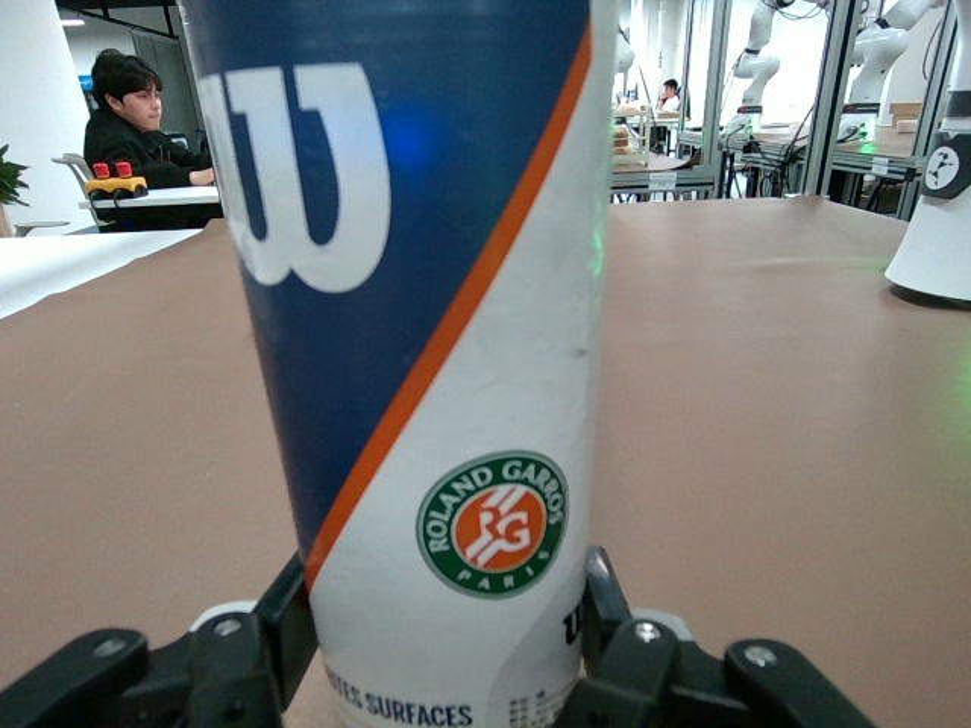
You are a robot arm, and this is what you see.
Looking at this photo, what's the depth of the can @ (413,147) in centimeters? Format: JSON
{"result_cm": 8}

